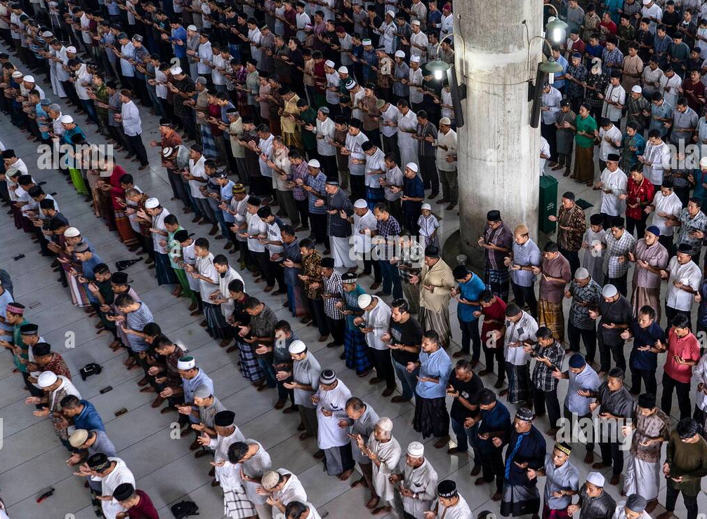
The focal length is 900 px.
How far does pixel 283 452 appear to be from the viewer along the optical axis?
9.41 metres

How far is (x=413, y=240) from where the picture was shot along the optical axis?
10.8 meters

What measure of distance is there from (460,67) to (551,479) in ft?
16.9

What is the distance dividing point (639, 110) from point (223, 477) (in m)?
8.14

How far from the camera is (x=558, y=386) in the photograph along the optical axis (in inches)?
364

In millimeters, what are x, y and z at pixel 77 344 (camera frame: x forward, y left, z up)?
(11386, 3444, -1059)

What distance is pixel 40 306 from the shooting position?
12.2 metres

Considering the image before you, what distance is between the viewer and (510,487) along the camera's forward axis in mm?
7809

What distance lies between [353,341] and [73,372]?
3.54m

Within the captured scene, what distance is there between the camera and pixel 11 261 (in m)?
13.3

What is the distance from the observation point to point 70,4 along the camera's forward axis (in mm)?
19963

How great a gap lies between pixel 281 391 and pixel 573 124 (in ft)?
20.0

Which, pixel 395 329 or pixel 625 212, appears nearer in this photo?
pixel 395 329

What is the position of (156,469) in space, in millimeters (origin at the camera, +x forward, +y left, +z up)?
(9405, 2041, -2186)

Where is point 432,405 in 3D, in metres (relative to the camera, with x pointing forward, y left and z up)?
(8.78, -0.78, -1.43)

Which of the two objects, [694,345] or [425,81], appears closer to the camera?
[694,345]

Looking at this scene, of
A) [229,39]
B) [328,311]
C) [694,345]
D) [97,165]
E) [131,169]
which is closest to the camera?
[694,345]

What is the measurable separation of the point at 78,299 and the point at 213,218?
226 centimetres

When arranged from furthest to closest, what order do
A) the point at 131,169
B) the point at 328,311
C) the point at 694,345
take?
the point at 131,169
the point at 328,311
the point at 694,345

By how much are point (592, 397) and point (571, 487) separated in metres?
1.03

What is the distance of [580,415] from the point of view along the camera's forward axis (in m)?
8.16

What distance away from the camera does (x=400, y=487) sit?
755cm

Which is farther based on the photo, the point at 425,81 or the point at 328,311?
the point at 425,81
